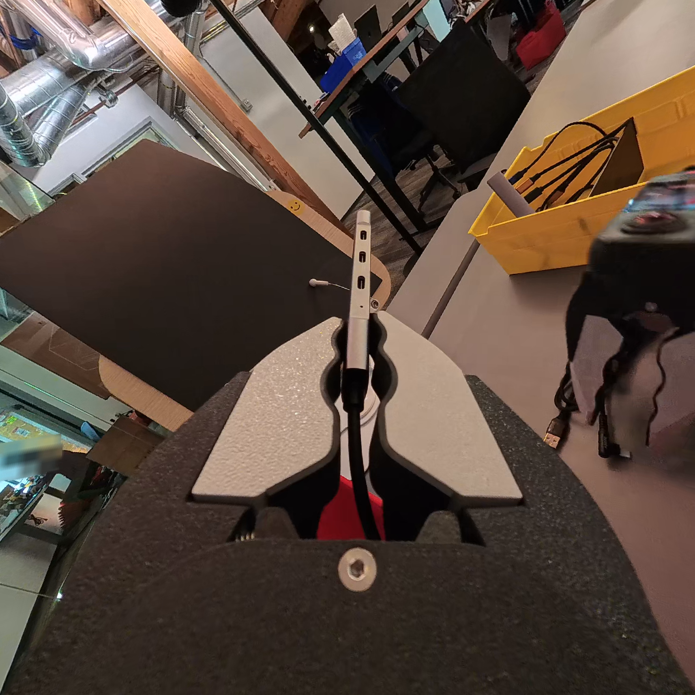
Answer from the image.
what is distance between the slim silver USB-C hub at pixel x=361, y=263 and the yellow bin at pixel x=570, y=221 361 mm.
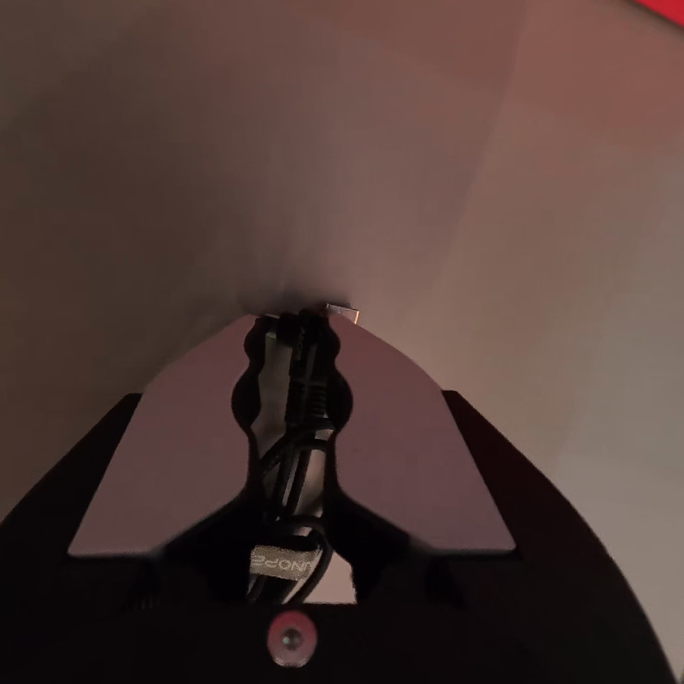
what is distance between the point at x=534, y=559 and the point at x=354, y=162 125 mm.
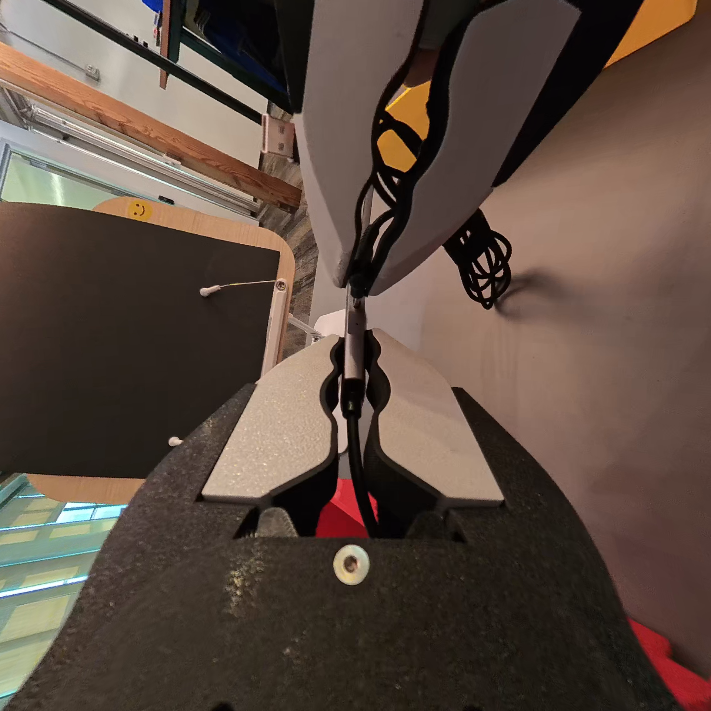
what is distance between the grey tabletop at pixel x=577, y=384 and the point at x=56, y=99 3327 mm.
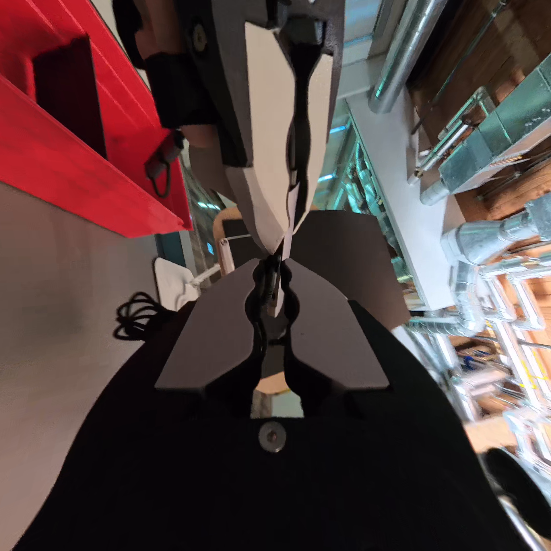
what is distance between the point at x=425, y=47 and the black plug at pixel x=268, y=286 4065 mm.
